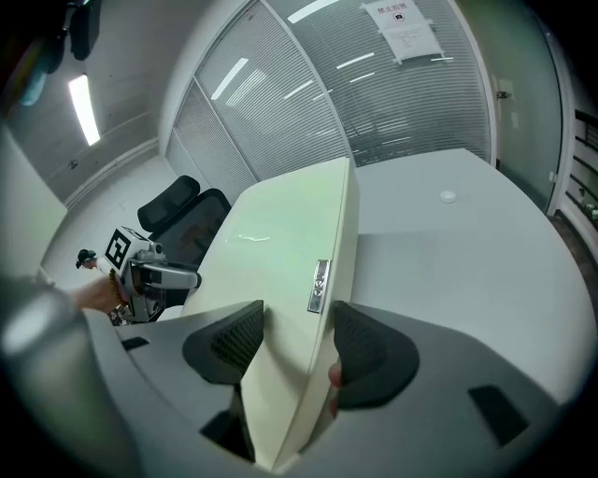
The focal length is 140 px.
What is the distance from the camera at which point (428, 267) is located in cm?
14.3

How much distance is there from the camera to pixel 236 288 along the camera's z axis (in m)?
0.126

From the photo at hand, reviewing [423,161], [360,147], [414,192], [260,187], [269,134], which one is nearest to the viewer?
[260,187]

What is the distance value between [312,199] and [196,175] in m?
2.402

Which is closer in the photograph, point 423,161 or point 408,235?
point 408,235

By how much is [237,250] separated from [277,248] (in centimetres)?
5.5

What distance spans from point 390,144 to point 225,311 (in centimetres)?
108.9

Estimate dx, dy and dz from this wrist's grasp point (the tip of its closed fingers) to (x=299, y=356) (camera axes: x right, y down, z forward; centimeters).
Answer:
(0.7, 2.8, -2.8)

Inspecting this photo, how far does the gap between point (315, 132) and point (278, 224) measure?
103.0cm

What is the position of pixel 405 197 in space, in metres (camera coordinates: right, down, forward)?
(0.228, -0.084, 0.262)

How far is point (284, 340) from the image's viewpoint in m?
0.089

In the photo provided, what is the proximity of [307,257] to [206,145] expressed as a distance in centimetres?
190.4

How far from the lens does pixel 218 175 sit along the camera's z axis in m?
1.559

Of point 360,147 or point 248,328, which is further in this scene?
point 360,147

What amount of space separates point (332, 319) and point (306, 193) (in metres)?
0.115

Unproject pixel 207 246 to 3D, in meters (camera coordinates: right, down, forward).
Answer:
(-0.413, 0.049, 0.571)

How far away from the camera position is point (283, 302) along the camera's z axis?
10.2 centimetres

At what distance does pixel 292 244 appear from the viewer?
12.0cm

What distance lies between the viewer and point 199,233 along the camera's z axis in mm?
549

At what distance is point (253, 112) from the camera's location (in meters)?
0.892

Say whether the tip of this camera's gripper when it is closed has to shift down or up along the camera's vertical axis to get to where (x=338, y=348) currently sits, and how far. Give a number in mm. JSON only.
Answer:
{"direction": "down", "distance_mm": 22}

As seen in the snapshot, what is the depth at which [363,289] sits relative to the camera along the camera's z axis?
0.556ft

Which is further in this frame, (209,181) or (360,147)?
(209,181)

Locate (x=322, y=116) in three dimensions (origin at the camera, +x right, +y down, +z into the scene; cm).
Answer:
(15.0, -79.4, 76.9)

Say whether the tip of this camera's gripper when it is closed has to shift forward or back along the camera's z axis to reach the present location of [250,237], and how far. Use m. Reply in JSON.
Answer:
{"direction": "forward", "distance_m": 0.042}

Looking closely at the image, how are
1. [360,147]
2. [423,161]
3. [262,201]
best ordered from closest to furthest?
[262,201], [423,161], [360,147]

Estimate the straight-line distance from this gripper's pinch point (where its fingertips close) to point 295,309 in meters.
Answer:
0.011
